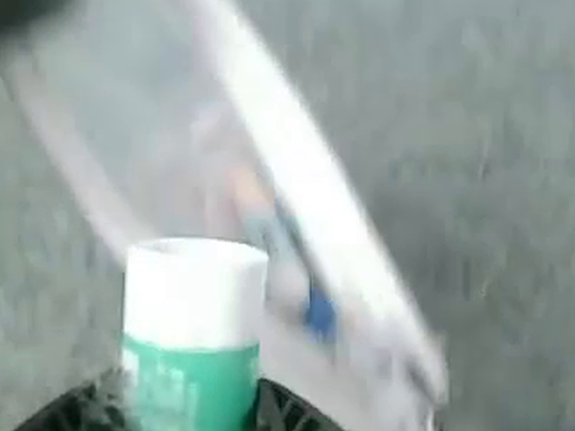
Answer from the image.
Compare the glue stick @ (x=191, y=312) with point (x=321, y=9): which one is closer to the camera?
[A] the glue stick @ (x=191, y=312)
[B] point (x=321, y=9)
A
